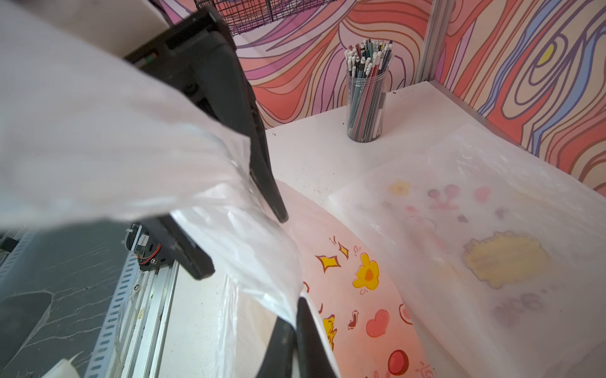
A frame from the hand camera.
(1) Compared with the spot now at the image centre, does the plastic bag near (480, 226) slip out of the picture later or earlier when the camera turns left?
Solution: Earlier.
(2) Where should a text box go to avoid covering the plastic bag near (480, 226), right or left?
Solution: Left.
